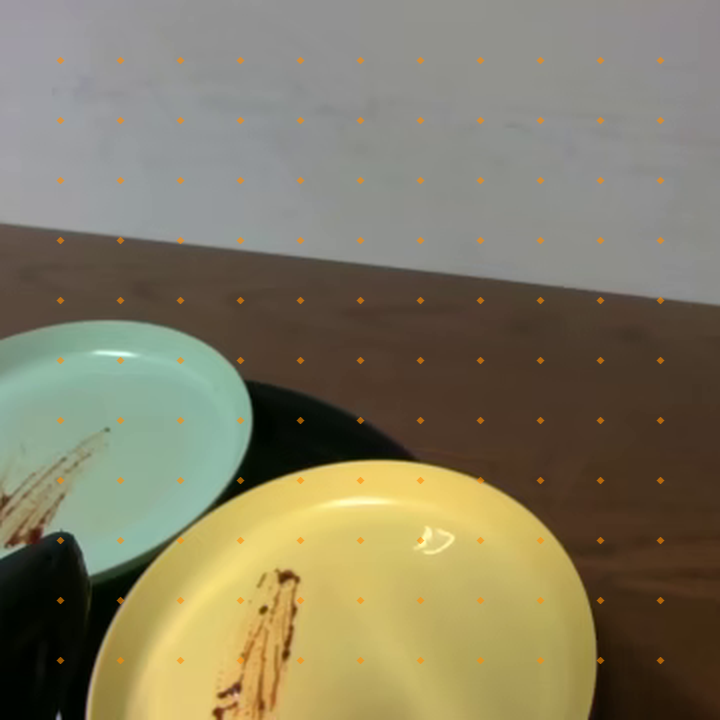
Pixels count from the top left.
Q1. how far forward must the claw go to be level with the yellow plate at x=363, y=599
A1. 13.6cm.

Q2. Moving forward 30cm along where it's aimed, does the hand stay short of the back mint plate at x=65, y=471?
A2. No.

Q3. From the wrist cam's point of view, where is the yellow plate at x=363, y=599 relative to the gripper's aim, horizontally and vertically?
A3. Left by 1.6cm, then down by 13.6cm.

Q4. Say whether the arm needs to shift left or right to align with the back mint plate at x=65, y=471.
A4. Left.

